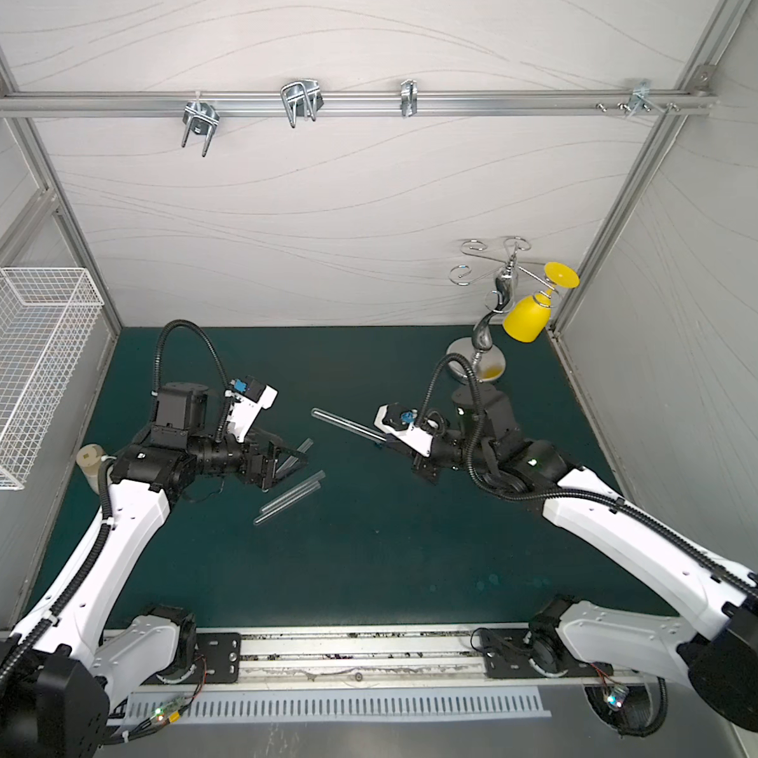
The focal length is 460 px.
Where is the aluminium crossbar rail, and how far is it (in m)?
(576, 102), 0.819 m
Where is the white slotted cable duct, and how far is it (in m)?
(193, 706), 0.707 m
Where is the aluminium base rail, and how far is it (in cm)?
(272, 659), 75.9 cm
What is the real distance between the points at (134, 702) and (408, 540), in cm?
51.5
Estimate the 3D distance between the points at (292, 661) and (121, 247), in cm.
92.2
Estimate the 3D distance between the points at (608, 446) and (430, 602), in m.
0.585
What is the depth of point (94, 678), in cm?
41.0
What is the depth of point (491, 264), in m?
0.957
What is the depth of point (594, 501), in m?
0.511
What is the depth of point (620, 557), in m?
0.492
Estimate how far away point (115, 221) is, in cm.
101.5
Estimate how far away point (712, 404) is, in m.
0.799
